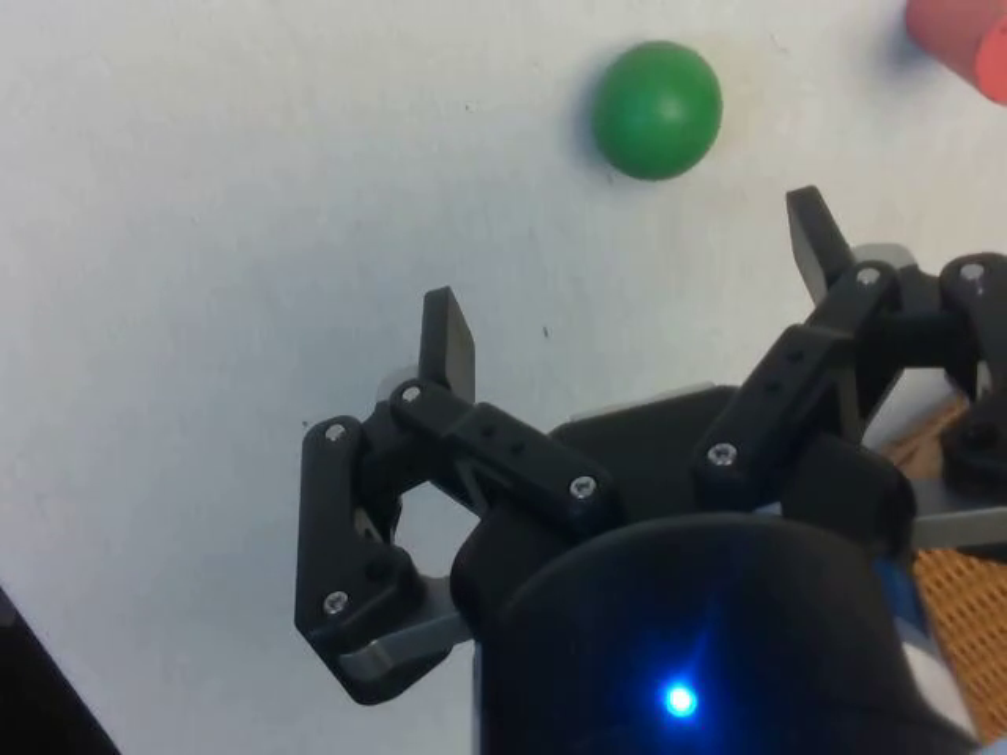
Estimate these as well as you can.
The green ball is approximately 4 centimeters in width.
